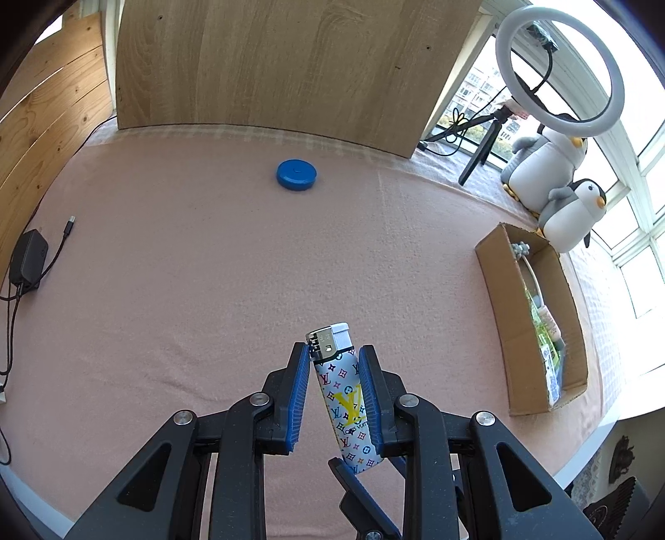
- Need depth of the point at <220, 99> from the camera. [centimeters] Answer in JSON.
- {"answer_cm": 30.7}
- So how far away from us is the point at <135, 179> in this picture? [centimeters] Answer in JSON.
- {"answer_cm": 25.6}
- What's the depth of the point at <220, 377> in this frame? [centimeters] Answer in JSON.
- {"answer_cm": 19.5}
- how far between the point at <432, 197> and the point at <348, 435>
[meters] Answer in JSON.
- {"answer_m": 0.381}
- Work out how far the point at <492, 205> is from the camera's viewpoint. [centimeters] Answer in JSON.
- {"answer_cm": 44.2}
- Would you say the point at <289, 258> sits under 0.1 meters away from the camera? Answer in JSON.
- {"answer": false}
